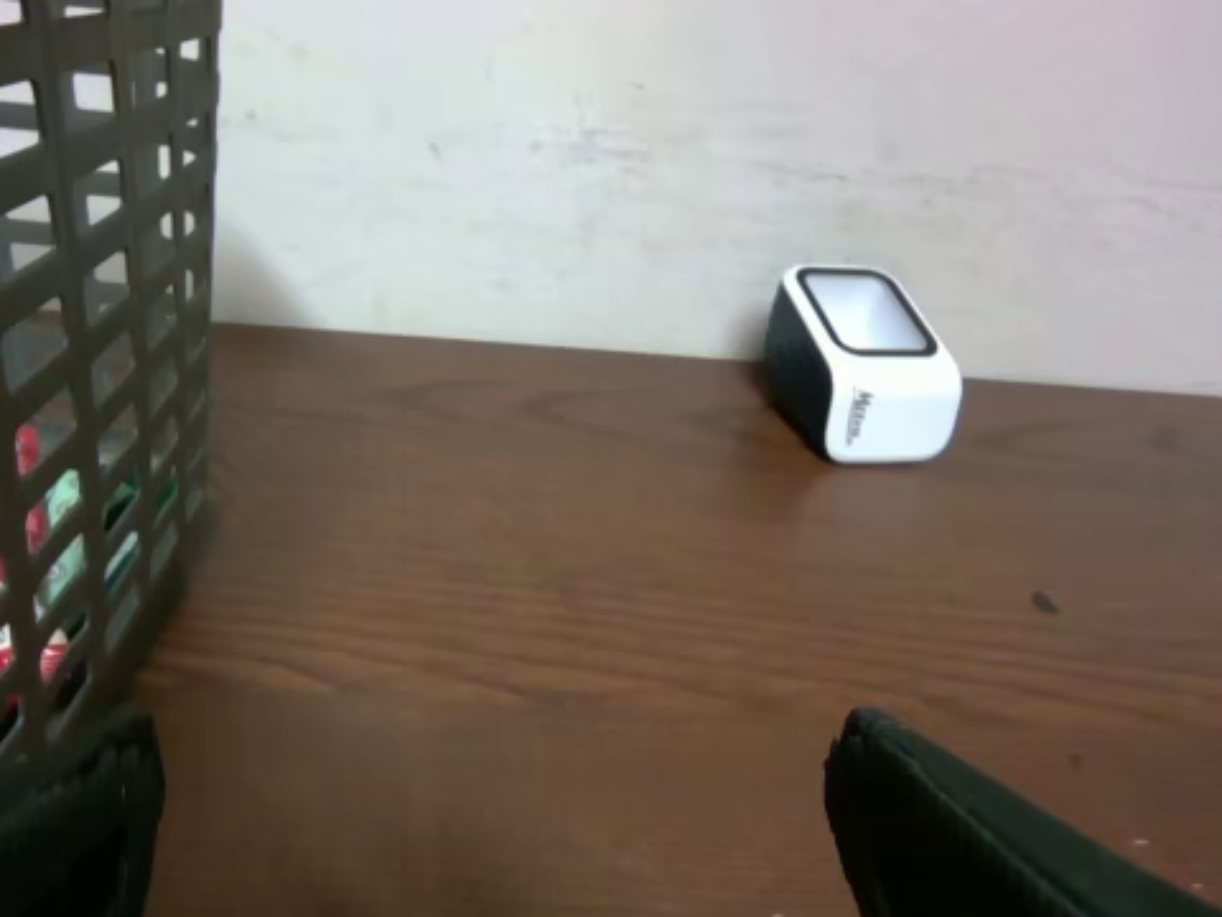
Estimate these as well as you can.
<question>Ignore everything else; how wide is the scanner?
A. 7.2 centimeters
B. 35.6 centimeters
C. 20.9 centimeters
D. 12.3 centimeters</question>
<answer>D</answer>
